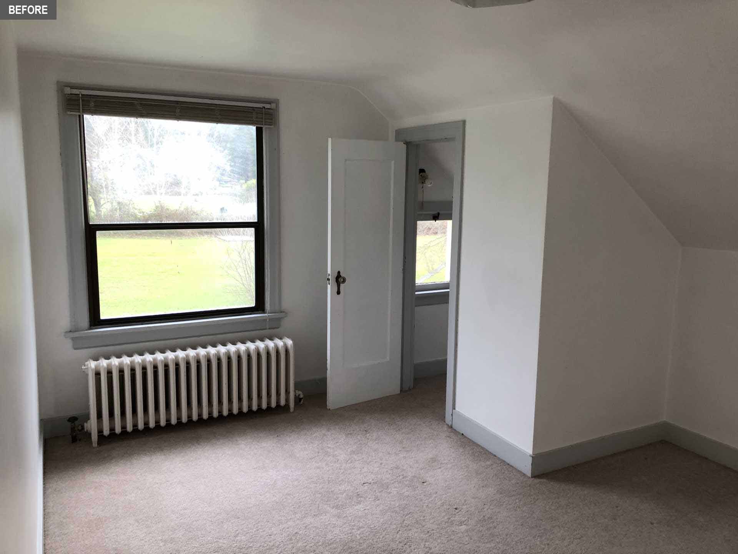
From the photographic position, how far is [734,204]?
329 centimetres

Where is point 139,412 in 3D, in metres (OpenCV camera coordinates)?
(-1.54, 0.91, 3.93)

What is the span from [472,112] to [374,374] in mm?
2170

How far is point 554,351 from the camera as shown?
3.54 meters

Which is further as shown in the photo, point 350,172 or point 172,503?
point 350,172

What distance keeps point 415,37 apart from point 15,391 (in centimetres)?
241

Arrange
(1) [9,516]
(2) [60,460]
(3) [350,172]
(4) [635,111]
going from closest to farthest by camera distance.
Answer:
(1) [9,516], (4) [635,111], (2) [60,460], (3) [350,172]

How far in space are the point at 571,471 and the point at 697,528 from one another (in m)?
0.74

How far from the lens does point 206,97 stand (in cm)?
415

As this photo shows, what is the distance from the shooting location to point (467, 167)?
3957 millimetres

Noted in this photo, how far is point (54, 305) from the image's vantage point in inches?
153

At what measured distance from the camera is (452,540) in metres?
2.90

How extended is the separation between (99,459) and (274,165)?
2348 mm

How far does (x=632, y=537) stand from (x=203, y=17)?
3345 mm

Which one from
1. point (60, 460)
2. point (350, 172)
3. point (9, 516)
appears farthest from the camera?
point (350, 172)

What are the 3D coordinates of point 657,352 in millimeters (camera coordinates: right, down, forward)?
(1991, 524, 4031)

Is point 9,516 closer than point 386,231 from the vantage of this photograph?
Yes

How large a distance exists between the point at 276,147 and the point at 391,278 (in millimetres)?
1376

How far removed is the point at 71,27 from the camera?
3047mm

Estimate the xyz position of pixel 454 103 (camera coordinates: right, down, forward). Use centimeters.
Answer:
(58, -118, 397)

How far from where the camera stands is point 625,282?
3.77m

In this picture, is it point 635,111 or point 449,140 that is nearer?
point 635,111

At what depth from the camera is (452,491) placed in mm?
3371
